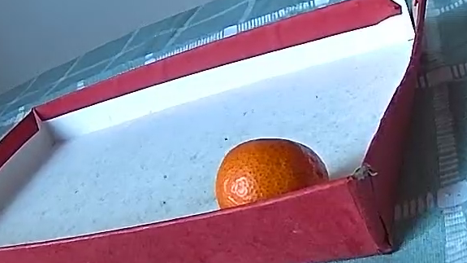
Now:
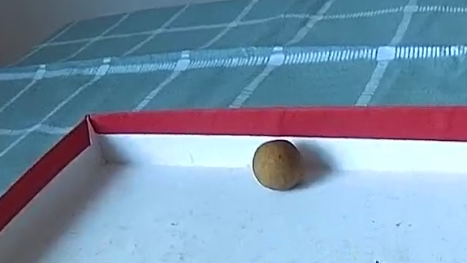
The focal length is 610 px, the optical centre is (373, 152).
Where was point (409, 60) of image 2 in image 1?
[249, 31]
